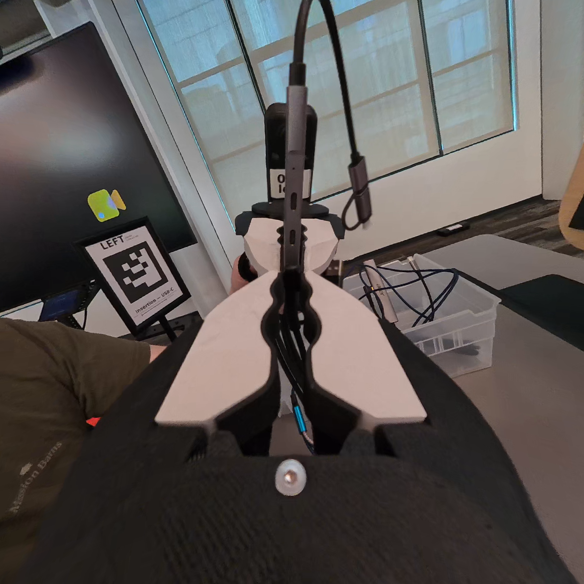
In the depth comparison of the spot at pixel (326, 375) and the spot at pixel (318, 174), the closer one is the spot at pixel (326, 375).
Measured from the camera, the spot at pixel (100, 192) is 1.33 m away.
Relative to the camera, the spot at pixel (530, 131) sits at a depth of 2.57 m.
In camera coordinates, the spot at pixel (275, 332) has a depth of 0.11 m.
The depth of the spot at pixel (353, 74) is 2.47 m.
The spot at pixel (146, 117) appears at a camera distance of 2.15 m.
